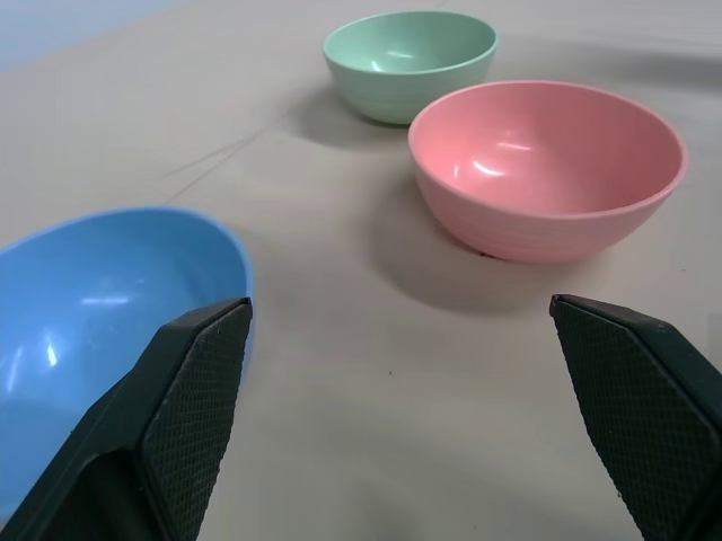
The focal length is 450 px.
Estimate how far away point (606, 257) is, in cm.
23.4
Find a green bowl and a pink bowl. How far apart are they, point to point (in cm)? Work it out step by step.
Green bowl: at (408, 62), depth ≈ 38.0 cm
Pink bowl: at (546, 168), depth ≈ 26.9 cm
Offset across the image ≈ 13.7 cm
Depth offset = 38.0 − 26.9 = 11.1 cm
Distance = √(offset across the image² + depth offset²) = √(13.7² + 11.1²) = 17.6 cm
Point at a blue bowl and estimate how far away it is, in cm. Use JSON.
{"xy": [103, 338], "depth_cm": 21.5}
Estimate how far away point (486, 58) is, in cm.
30.5
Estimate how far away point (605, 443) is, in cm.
8.0
